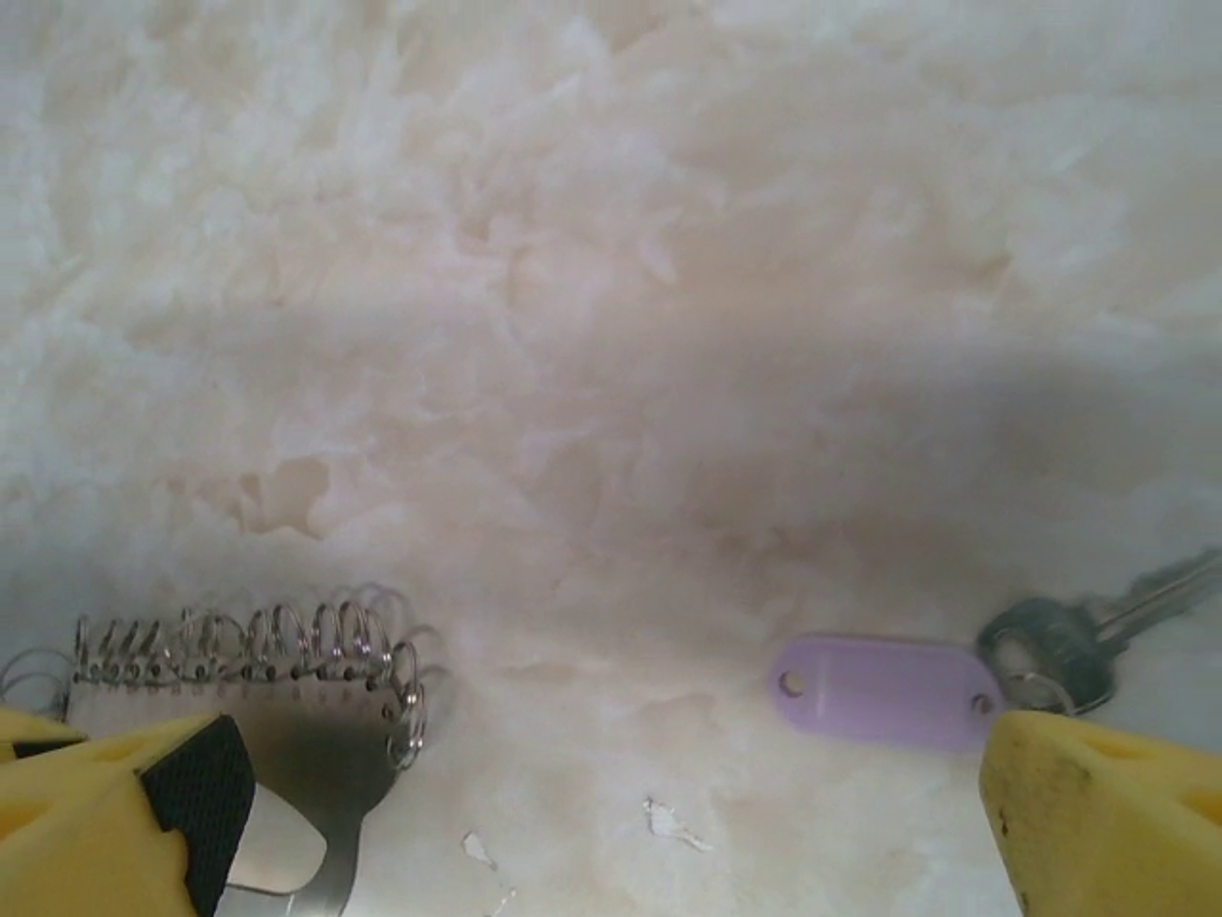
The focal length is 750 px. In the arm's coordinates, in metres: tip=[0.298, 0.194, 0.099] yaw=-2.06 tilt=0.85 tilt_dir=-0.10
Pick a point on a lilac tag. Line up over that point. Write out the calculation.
Lilac tag: at (883, 690)
Going straight down, the gripper lands at: (768, 732)
Gap right in the picture ~ 0.026 m
Gap up in the picture ~ 0.009 m
Picture right, in the arm's axes = (cos(yaw), sin(yaw)) = (cos(-2.06), sin(-2.06)) = (-0.470, -0.883)
Picture up, in the arm's axes = (-sin(yaw), cos(yaw)) = (0.883, -0.470)
Move = gap right * picture right + gap up * picture up = 0.026 * (-0.470, -0.883) + 0.009 * (0.883, -0.470) = (-0.004, -0.027) m
New position = tip + move = (0.298, 0.194) + (-0.004, -0.027) = (0.294, 0.167) m
Distance to move = sqrt((-0.004)**2 + (-0.027)**2) = 0.027 m
Already lined up (within 0.02 m)? 0.027 >= 0.02, so no
